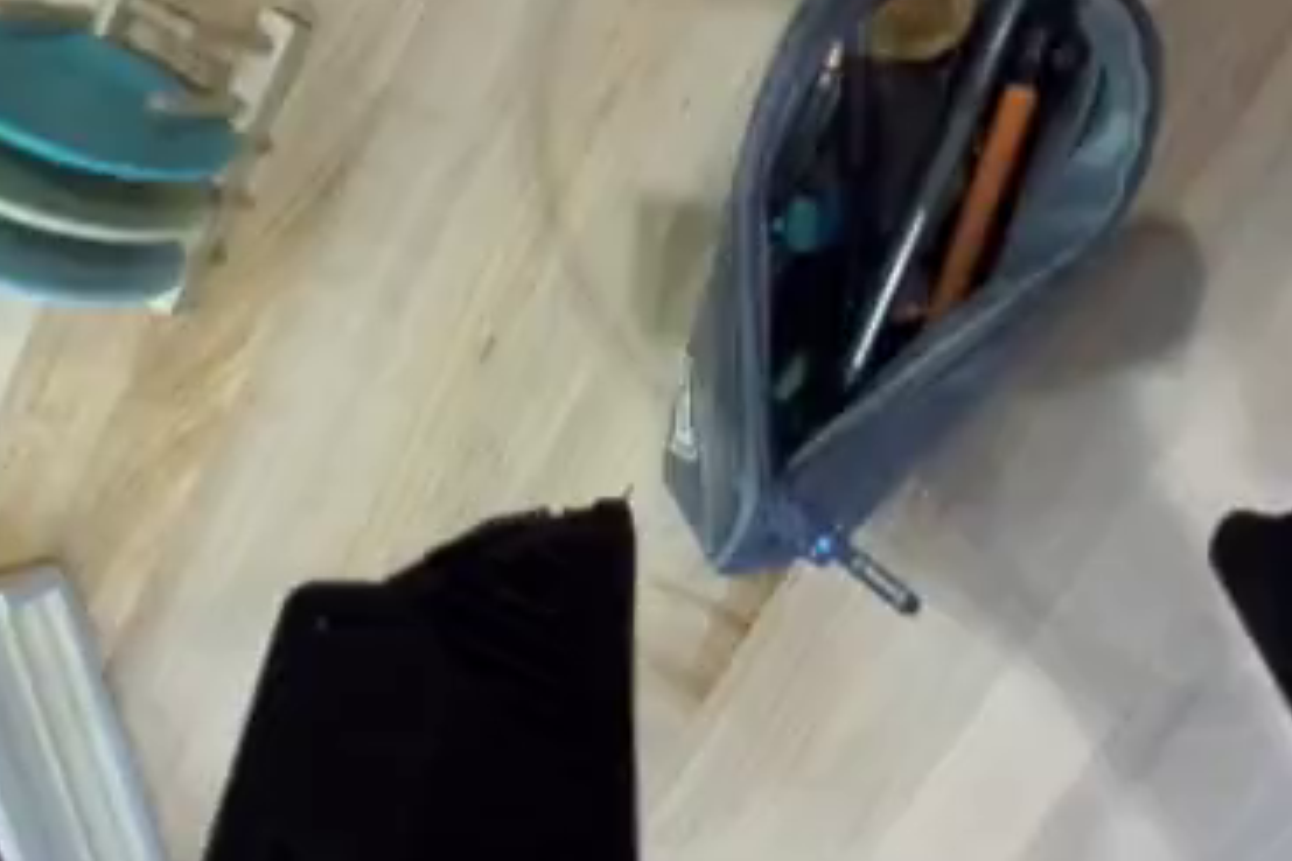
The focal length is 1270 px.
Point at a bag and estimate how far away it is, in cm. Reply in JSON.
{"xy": [775, 495], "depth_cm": 39.9}
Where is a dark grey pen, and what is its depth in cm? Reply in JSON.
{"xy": [985, 57], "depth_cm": 41.3}
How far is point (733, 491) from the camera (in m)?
0.41
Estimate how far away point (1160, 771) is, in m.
0.49
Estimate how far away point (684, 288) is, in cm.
48.3
